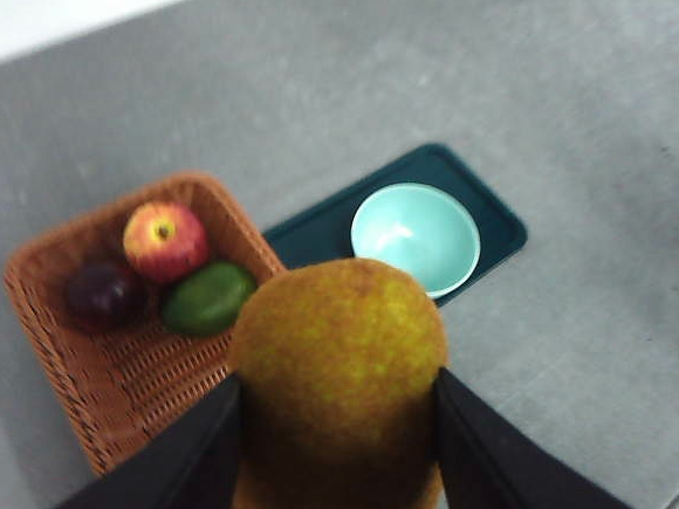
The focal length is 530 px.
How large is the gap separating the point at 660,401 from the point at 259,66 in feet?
1.878

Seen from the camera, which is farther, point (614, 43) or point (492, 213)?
point (614, 43)

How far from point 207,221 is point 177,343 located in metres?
0.117

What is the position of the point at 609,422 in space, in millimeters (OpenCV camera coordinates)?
(248, 155, 490)

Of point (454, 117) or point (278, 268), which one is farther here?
point (454, 117)

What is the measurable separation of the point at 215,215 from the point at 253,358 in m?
0.401

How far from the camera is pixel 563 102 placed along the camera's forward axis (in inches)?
26.97

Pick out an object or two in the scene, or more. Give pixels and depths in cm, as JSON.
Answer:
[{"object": "dark purple fruit", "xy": [102, 291], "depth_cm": 43.0}, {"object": "mint-teal bowl", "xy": [415, 235], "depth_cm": 55.0}, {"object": "dark rectangular plate", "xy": [489, 212], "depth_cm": 58.7}, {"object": "brownish-orange fruit", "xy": [337, 376], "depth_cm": 10.3}, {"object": "red apple", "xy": [165, 241], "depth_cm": 44.4}, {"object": "wicker basket", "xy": [109, 364], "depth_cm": 45.6}]

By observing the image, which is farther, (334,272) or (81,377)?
(81,377)

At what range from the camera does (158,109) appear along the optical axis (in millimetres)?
613

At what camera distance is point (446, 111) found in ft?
2.157

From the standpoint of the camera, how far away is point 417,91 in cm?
66.8

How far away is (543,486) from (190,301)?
1.299 feet

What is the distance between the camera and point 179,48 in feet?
2.176

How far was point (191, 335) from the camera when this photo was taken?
44.9 cm

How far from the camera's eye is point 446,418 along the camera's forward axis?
10.3 cm

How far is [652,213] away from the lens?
2.011 ft

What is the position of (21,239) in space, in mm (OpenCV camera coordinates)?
(-308, -15, 518)
